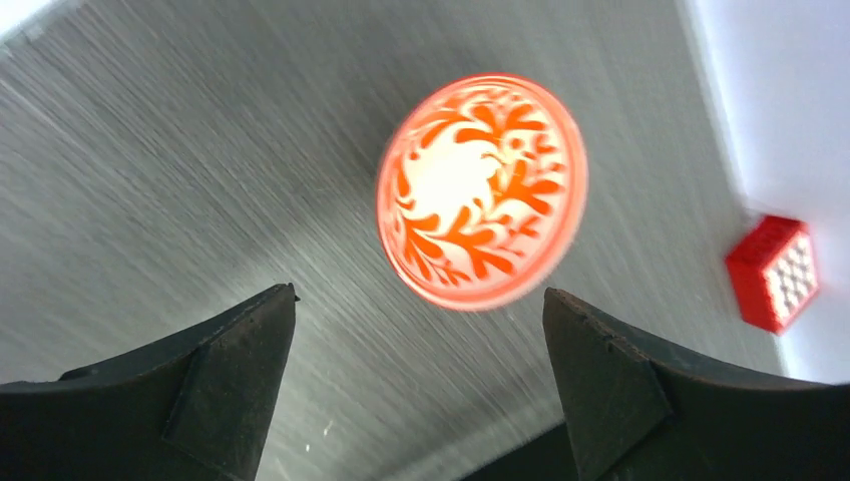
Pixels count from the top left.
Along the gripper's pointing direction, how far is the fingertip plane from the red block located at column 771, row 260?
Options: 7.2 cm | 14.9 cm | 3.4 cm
14.9 cm

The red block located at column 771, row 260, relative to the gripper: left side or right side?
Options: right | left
right

